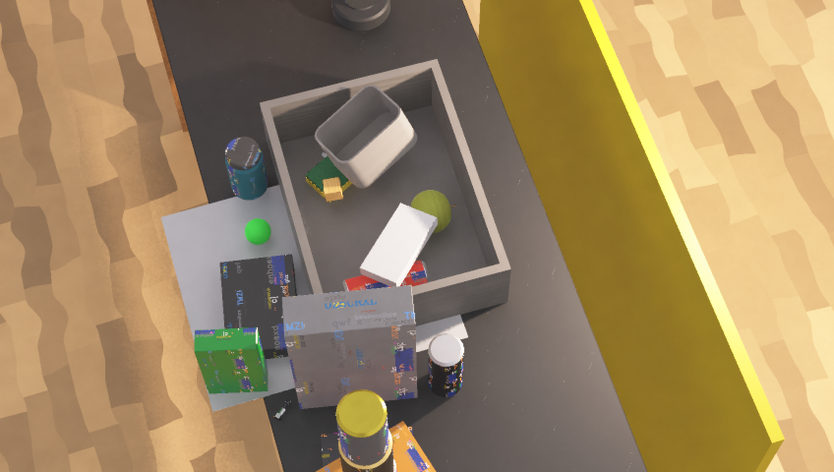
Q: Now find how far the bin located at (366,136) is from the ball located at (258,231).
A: 0.24 m
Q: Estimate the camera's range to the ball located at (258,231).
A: 2.48 m
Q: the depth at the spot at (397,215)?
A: 2.45 m
